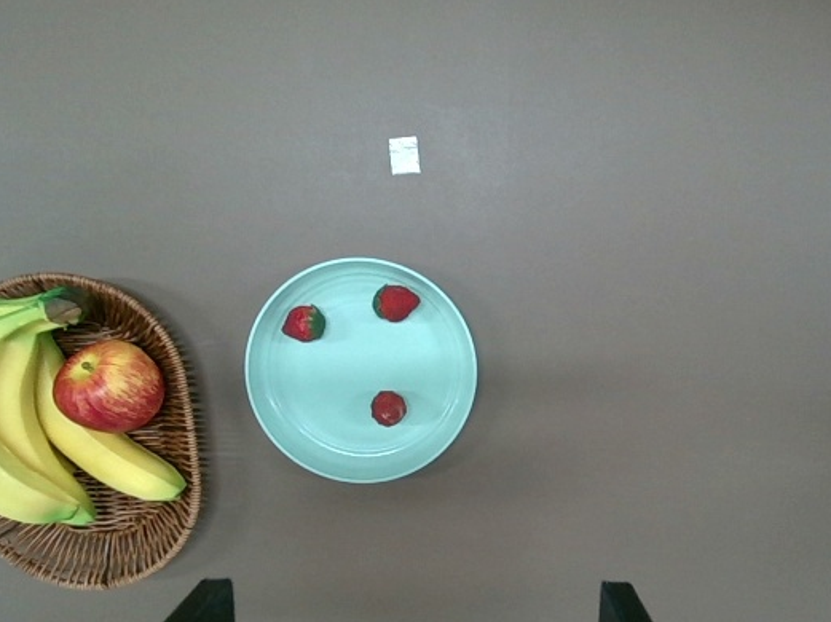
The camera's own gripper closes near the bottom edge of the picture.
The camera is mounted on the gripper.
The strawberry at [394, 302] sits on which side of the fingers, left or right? left
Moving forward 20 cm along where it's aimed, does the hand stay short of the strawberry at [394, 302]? Yes
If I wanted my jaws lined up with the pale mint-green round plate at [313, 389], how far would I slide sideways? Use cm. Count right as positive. -12.0
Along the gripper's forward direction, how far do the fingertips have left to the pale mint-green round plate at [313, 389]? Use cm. 39.2
